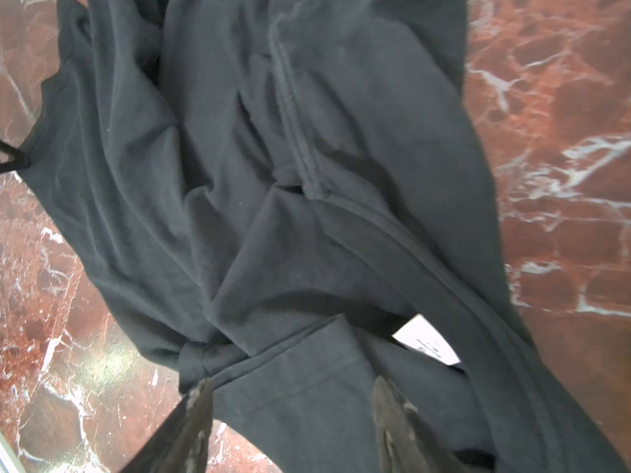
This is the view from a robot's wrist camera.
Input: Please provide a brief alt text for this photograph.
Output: A crumpled dark grey piece of fabric lies on a reddish marbled surface beneath two gripper fingers.
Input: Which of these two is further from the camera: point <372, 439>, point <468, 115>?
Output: Point <468, 115>
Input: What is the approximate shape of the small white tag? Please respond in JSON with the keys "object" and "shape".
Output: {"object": "white tag", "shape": "rectangular"}
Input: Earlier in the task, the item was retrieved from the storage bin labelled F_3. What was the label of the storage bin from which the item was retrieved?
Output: Bin F_3
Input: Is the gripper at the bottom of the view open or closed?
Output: The gripper is open, as its two fingers are apart.
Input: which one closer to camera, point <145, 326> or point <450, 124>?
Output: Point <450, 124>
